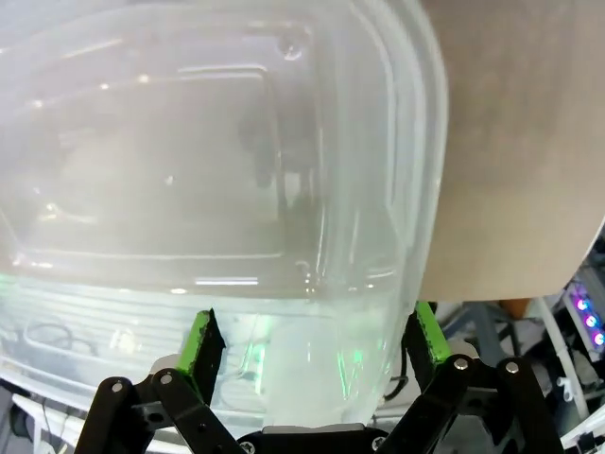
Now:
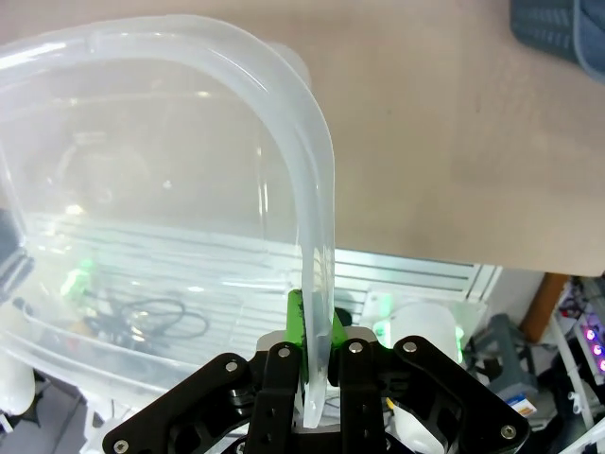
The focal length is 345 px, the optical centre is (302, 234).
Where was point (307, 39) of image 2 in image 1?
out of view
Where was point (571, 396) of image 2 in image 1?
[561, 382]
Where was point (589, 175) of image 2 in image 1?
[496, 109]
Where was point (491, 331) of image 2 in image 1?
[466, 310]
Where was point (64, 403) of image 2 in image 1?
hidden
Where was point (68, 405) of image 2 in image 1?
hidden
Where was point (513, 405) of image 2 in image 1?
hidden
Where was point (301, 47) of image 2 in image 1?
out of view
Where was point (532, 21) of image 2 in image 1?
out of view
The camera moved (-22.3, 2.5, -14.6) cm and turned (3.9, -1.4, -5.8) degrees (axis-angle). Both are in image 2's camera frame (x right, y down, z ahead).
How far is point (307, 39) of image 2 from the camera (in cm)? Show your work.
Same point in image 1: out of view, so can't triangulate
Estimated depth ≈ 27.2 cm
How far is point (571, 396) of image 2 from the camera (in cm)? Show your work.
Same point in image 1: (561, 382)
Lens distortion: too large to triangulate
Estimated depth ≈ 105.6 cm
